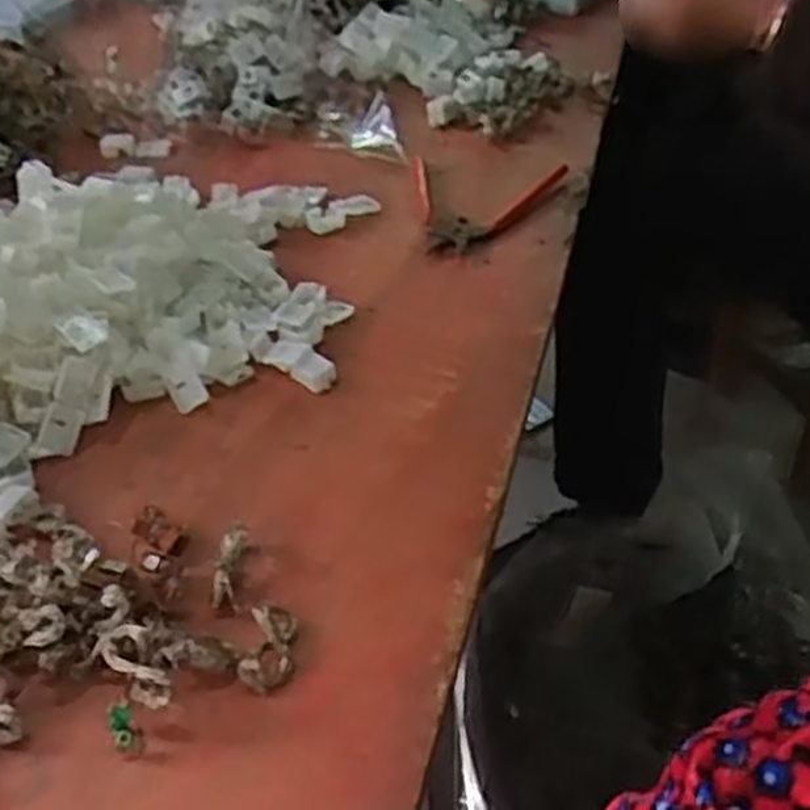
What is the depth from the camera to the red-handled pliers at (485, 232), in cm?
75.0
